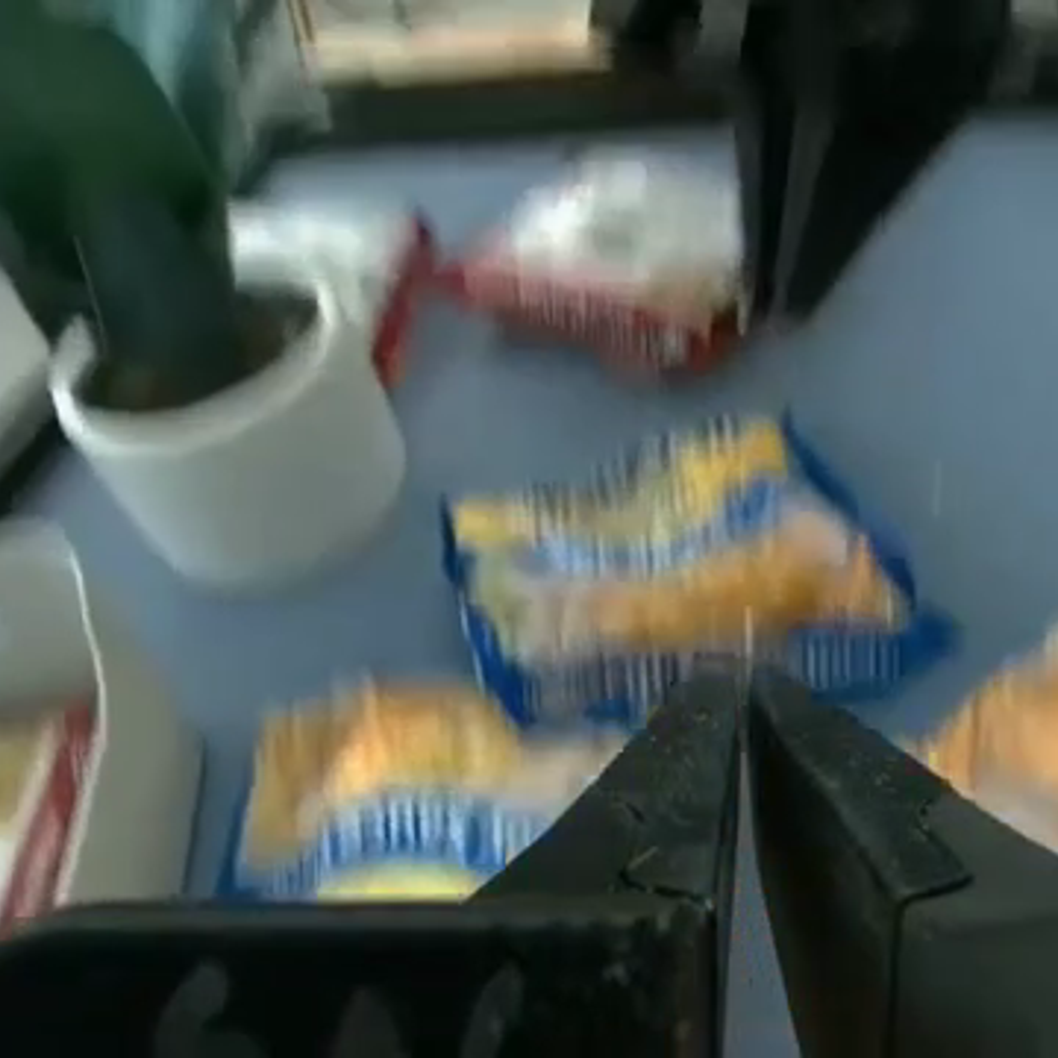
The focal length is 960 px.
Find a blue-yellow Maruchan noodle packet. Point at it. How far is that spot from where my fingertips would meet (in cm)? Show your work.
Where the fingertips would meet: pixel (743, 704), depth ≈ 11.0 cm
Blue-yellow Maruchan noodle packet: pixel (642, 571), depth ≈ 27.4 cm
Forward = object depth - fingertip depth = 27.4 - 11.0 = 16.4 cm
Right of the fingertips ≈ -1.4 cm
Down from the fingertips ≈ -0.9 cm
Distance = √(forward² + right² + down²) = √(16.4² + (-1.4)² + (-0.9)²) = 16.5 cm
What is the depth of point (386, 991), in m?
0.035
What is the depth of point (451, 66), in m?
0.593
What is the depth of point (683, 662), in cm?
26.2
